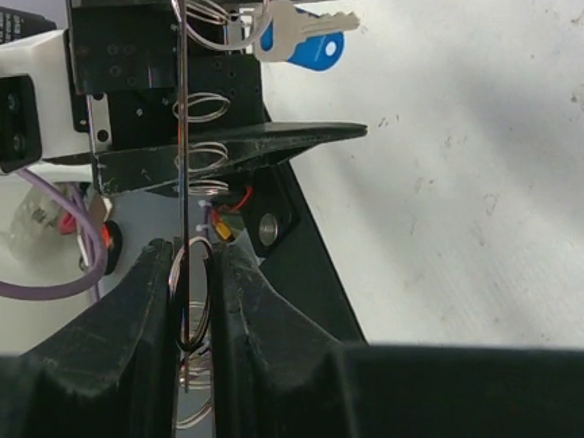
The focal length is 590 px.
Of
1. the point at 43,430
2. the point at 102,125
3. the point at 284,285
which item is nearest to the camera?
the point at 43,430

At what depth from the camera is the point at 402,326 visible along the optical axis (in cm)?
44.0

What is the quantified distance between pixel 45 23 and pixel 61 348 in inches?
11.61

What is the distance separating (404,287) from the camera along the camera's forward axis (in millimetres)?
439

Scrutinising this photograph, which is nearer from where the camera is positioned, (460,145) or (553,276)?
(553,276)

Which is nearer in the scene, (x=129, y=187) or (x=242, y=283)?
(x=242, y=283)

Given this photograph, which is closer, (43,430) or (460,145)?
(43,430)

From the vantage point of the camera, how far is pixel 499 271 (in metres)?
0.38

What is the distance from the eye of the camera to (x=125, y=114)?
0.27m

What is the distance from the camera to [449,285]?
1.339 feet

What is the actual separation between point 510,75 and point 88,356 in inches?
14.20

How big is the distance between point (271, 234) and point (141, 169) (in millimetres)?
305

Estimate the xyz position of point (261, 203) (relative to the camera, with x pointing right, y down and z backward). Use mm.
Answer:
(-31, -16, -579)

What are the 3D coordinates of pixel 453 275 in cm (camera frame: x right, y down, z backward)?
(10.4, 3.6, -40.6)

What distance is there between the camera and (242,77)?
30.3cm

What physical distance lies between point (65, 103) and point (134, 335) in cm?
21.4

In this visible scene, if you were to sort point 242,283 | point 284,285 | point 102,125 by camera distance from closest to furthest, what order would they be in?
point 242,283
point 102,125
point 284,285

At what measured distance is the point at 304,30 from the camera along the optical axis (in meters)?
0.26

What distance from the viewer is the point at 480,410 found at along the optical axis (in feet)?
0.11

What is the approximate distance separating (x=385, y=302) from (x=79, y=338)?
389mm

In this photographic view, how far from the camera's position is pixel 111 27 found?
0.25 m

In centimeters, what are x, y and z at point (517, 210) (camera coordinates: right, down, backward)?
(13.2, -0.6, -37.1)

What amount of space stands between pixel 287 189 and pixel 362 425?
52.1 centimetres
